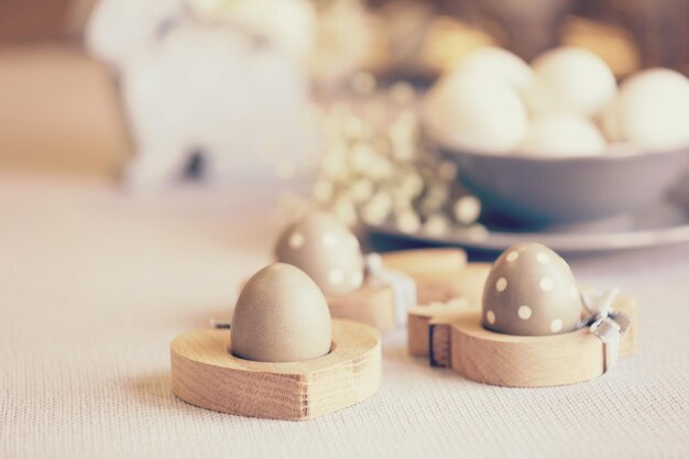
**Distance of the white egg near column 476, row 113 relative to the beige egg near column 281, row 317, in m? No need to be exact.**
Approximately 0.29 meters.

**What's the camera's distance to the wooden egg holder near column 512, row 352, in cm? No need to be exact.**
Approximately 72 centimeters.

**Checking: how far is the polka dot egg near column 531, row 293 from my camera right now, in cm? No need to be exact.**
Approximately 72 centimeters.

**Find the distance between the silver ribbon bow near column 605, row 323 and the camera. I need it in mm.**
Approximately 735 millimeters.

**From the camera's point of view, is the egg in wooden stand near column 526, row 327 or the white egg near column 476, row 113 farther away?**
The white egg.

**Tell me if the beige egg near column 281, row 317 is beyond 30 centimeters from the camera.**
Yes.

